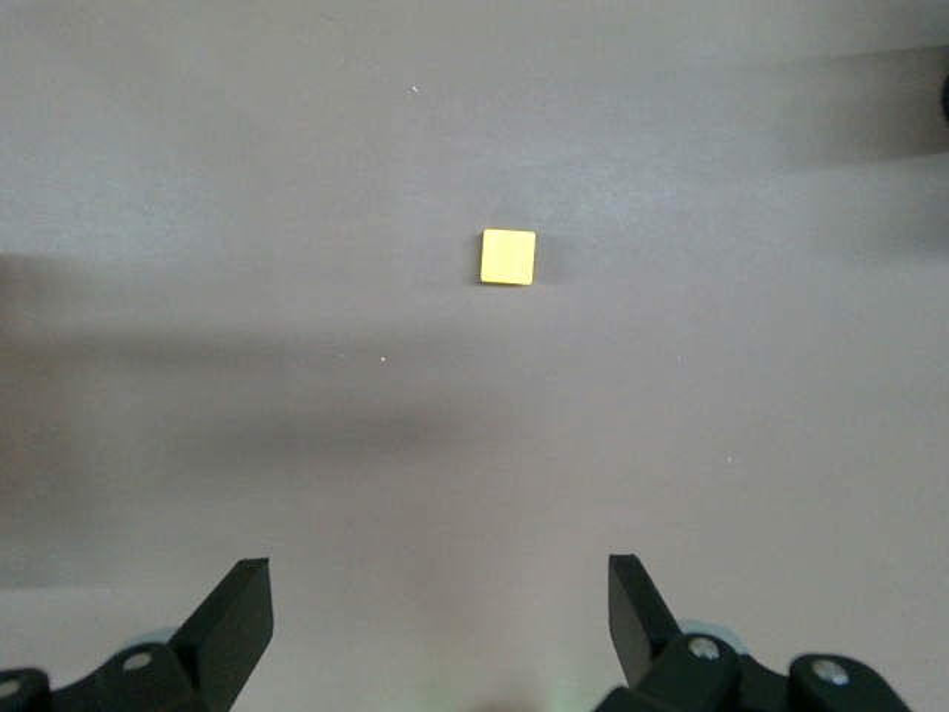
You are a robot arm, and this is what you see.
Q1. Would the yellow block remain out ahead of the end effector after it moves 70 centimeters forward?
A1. no

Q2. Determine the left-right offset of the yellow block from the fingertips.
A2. 4.2 centimeters to the right

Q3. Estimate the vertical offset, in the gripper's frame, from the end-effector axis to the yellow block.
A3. 11.7 centimeters up

